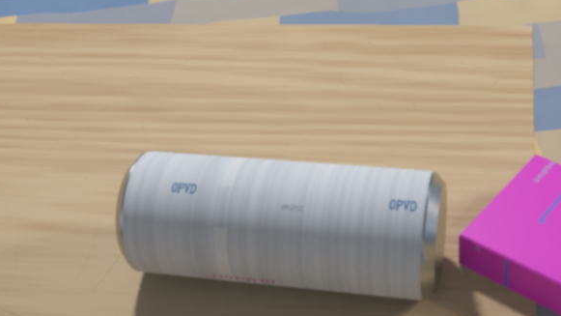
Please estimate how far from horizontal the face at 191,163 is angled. ~12°
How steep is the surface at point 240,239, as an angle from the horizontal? ~60°
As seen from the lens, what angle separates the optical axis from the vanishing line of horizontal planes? ~41°
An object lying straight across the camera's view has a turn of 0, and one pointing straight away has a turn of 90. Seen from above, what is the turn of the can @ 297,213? ~14°
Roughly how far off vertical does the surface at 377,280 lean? ~2°
